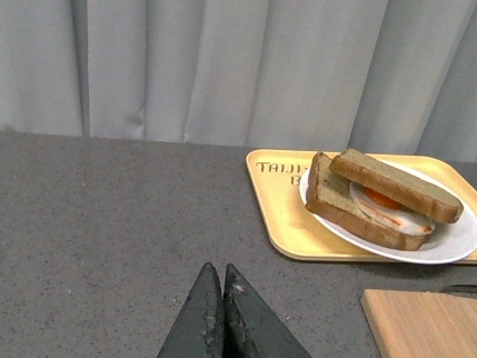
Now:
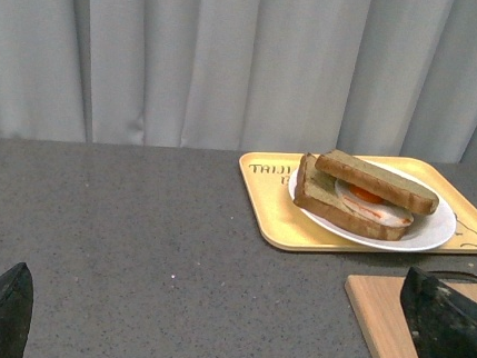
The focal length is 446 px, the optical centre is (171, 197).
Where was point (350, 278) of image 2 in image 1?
[367, 293]
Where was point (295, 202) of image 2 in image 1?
[307, 207]
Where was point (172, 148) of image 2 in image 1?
[175, 144]
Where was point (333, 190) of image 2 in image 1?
[347, 194]
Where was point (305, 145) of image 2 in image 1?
[316, 141]
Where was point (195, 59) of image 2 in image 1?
[200, 49]
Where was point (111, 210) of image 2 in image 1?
[109, 212]
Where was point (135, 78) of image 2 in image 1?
[135, 69]
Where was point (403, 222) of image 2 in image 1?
[423, 231]
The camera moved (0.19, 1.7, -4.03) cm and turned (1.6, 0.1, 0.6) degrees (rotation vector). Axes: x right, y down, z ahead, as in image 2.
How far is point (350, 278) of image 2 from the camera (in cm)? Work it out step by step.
Match in image 1: (367, 293)
Lens distortion: small
Corrected for the turn = (367, 293) rotated by (-1.6, -0.1, -0.6) degrees = (368, 304)
Disparity in y = 304 - 278 = 26 px
Pixels from centre = 304 - 197 = 107 px
Depth = (focal length · move down - pixels from centre · move ahead) / disparity = (446 · 1.7 - 107 · (-4.03)) / 26 = (758.2 - (-431.21)) / 26 = 1189.41 / 26 = 45.7 cm
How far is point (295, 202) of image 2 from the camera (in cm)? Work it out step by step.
Match in image 1: (307, 207)
Lens distortion: small
Corrected for the turn = (307, 207) rotated by (-1.6, -0.1, -0.6) degrees = (306, 218)
Disparity in y = 218 - 202 = 16 px
Pixels from centre = 218 - 197 = 21 px
Depth = (focal length · move down - pixels from centre · move ahead) / disparity = (446 · 1.7 - 21 · (-4.03)) / 16 = (758.2 - (-84.63)) / 16 = 842.83 / 16 = 52.7 cm
